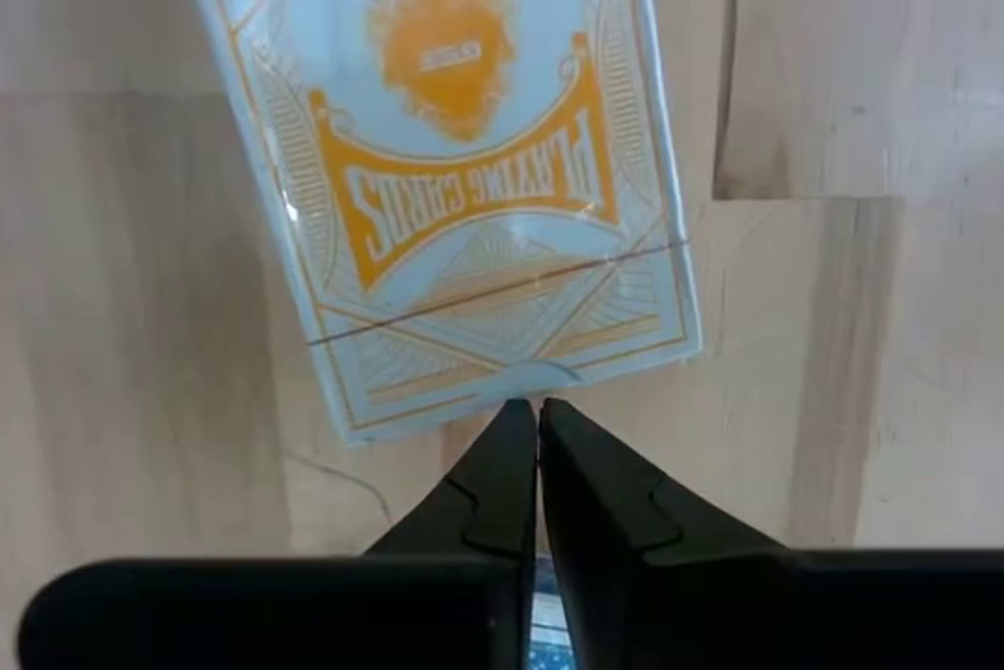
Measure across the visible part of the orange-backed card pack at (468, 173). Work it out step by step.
Physical size ≈ 6.8 cm
Opposite edges: (273, 224), (667, 122)
Apparent size = √((667 - 273)² + (224 - 122)²) = 407 px
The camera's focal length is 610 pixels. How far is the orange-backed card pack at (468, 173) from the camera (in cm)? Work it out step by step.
Depth = focal length × physical size / apparent size = 610 × 6.8 / 407 = 10.2 cm
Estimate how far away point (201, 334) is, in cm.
12.2
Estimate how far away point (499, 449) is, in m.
0.084
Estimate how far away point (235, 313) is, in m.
0.122
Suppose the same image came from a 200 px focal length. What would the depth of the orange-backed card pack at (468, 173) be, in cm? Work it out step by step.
Depth = focal length × physical size / apparent size = 200 × 6.8 / 407 = 3.3 cm
